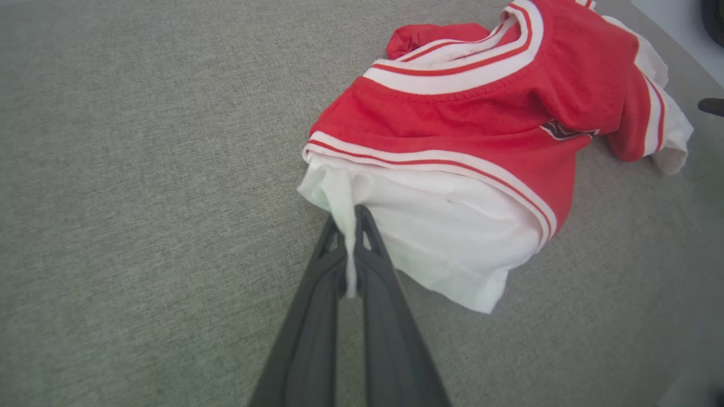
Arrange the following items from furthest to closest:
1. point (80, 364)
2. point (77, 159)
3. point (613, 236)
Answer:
point (613, 236) > point (77, 159) > point (80, 364)

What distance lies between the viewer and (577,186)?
0.203m

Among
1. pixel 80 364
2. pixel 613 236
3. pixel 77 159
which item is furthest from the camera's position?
pixel 613 236

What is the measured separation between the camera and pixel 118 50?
191mm

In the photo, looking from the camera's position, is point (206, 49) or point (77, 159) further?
point (206, 49)

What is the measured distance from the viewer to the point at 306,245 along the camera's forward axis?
0.152 metres

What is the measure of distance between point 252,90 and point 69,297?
15.1cm

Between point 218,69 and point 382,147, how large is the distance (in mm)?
133

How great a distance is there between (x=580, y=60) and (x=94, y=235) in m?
0.291

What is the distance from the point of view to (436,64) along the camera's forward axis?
0.176 meters

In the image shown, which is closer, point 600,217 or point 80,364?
point 80,364

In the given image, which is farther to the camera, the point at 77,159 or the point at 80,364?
the point at 77,159

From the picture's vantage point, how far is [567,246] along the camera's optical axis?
18.3cm

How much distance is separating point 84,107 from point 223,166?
10.2cm

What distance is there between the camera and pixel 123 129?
0.533ft

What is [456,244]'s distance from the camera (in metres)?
0.130

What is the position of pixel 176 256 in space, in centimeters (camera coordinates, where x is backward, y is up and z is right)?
(-13.8, -3.2, -9.3)

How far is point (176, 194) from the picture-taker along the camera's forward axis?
0.494ft

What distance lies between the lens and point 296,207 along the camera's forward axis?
159mm

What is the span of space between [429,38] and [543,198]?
0.457ft

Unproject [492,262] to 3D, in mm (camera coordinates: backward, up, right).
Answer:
(-132, -33, 64)

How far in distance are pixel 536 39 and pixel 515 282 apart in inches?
6.09

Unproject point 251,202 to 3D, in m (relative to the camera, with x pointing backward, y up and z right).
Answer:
(-0.156, -0.005, -0.061)
